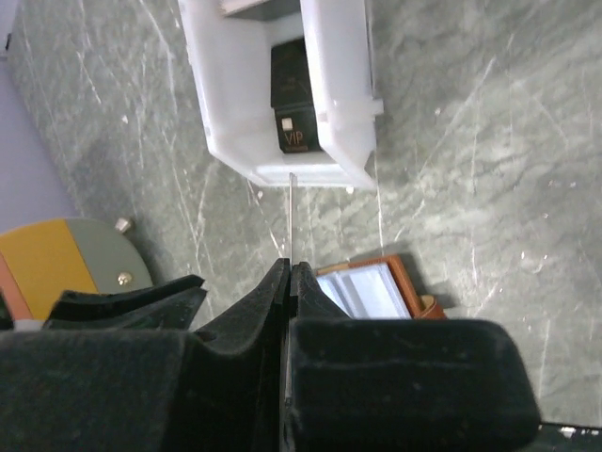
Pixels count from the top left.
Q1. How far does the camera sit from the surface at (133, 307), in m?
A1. About 0.323 m.

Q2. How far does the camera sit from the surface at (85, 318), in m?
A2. About 0.313 m.

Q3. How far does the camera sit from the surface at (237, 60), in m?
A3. About 0.300 m.

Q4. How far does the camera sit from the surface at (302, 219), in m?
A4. About 0.369 m.

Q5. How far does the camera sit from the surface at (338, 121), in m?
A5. About 0.229 m.

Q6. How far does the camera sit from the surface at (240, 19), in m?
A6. About 0.297 m.

